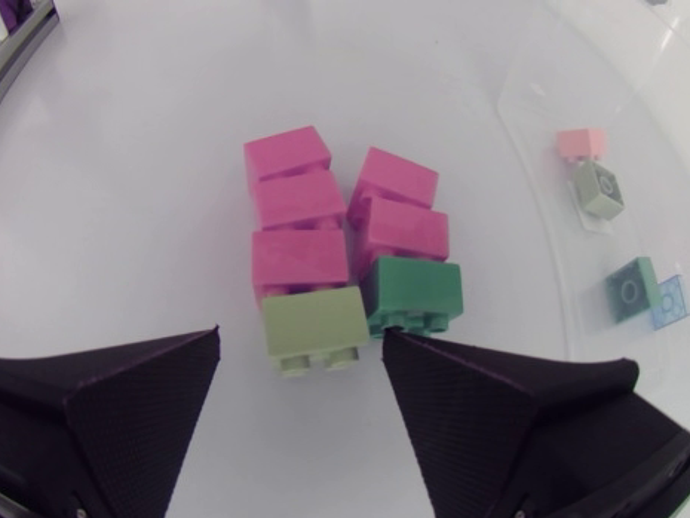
the green brick at (316, 328) breadth: 2.0 centimeters
approx. length of the pink brick at (300, 202): 3.1 centimeters
lens-to-green brick at (316, 328) distance: 10.2 centimeters
real length of the green brick at (316, 328): 3.1 centimeters
